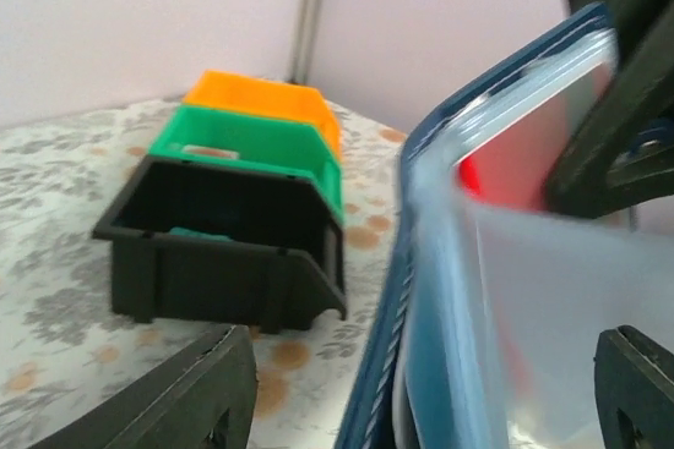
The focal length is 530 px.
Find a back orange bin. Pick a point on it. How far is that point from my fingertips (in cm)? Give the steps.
Where the fingertips would meet: at (427, 356), depth ≈ 9.5 cm
Back orange bin: at (226, 92), depth ≈ 65.4 cm
Ahead = object depth - fingertip depth = 65.4 - 9.5 = 55.9 cm
Right of the fingertips ≈ -23.8 cm
Down from the fingertips ≈ -12.4 cm
Distance = √(ahead² + right² + down²) = √(55.9² + (-23.8)² + (-12.4)²) = 62.0 cm
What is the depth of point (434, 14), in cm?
83.5
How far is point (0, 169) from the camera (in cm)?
50.7
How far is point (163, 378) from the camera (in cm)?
7.1
